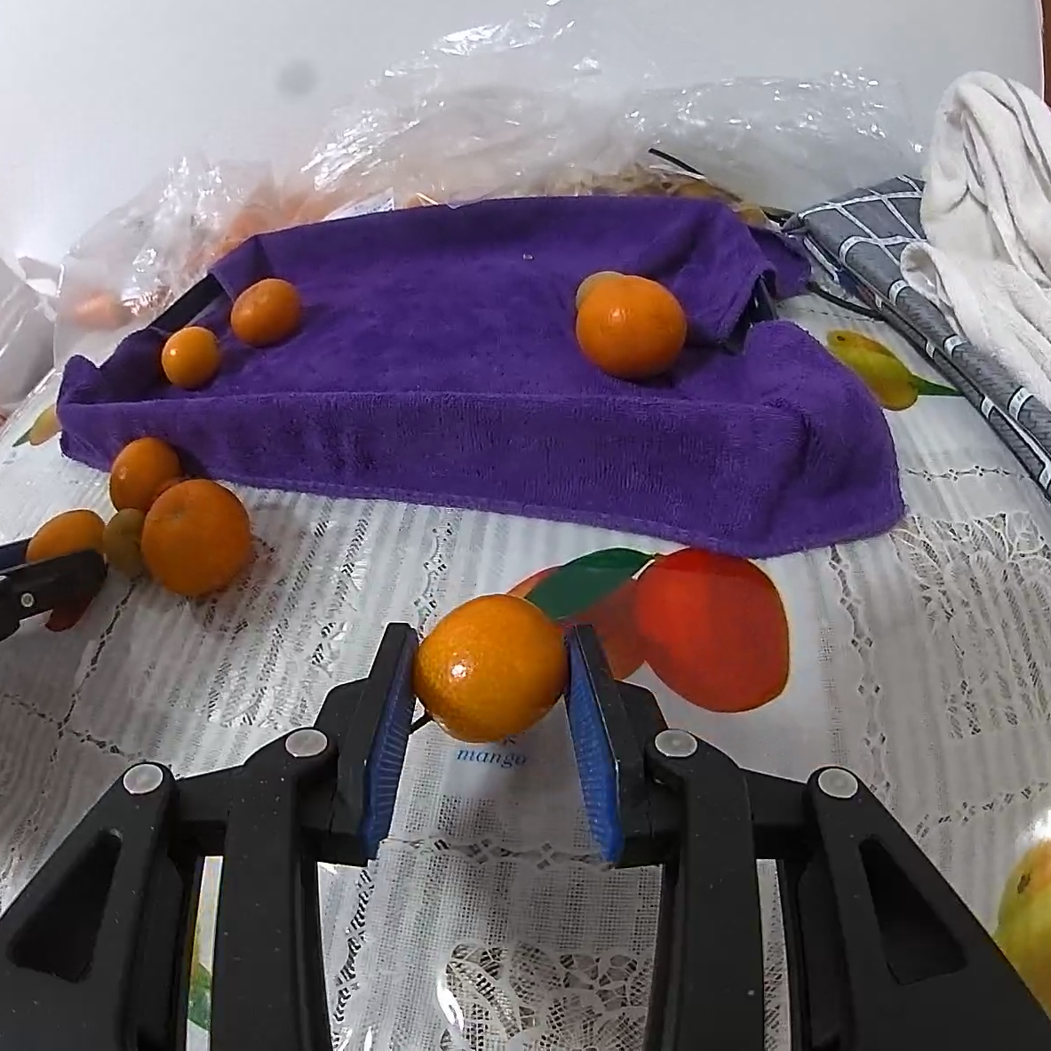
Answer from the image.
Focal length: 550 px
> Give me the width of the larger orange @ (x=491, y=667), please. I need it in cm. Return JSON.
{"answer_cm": 2.9}
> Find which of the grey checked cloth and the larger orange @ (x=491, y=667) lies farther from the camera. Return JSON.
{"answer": "grey checked cloth"}
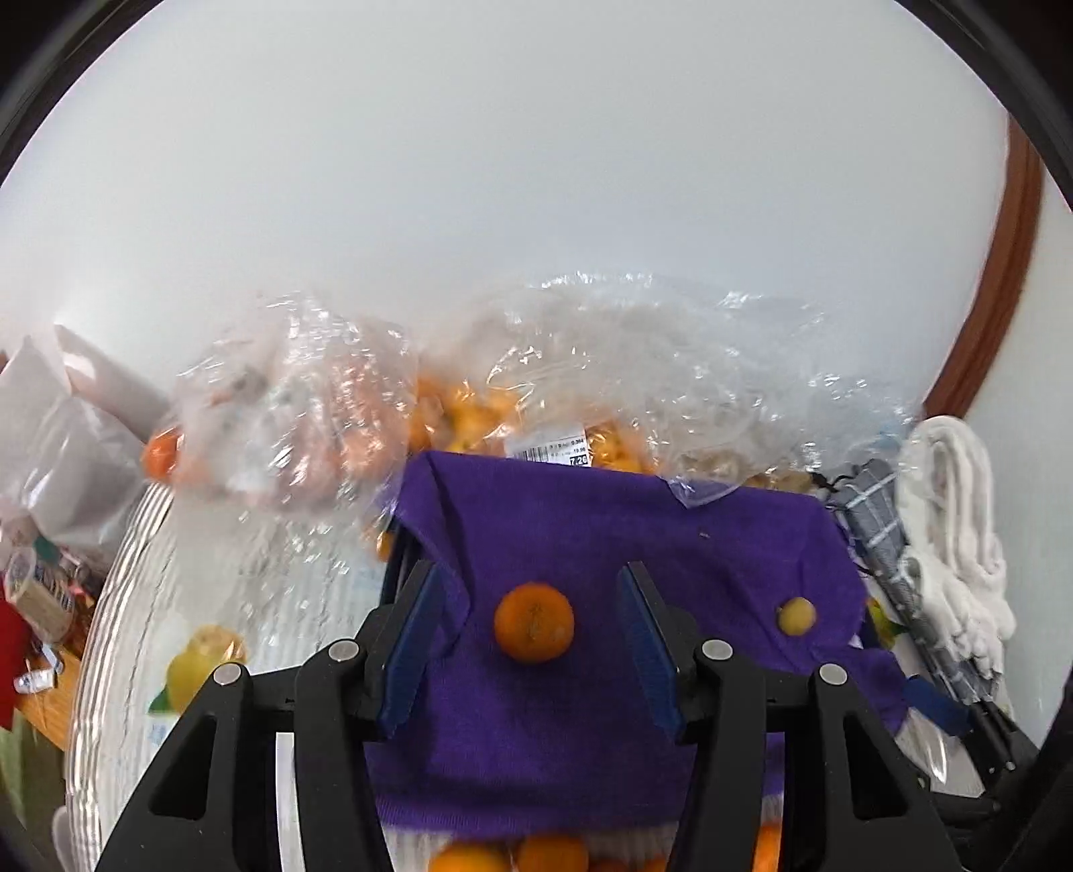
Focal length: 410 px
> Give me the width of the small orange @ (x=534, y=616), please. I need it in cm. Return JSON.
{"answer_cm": 4.0}
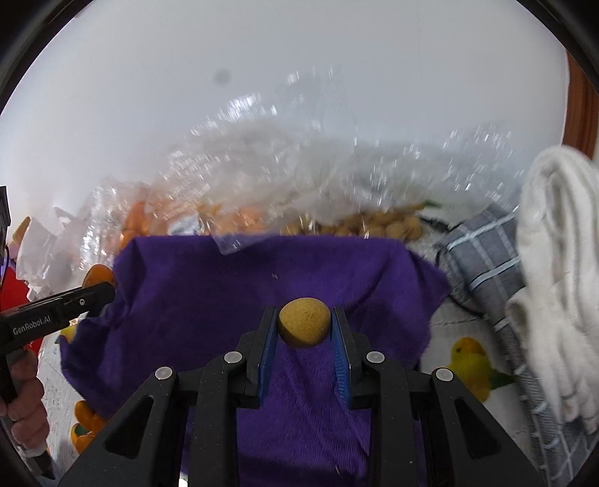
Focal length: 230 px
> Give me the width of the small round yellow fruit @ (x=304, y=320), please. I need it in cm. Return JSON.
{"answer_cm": 2.5}
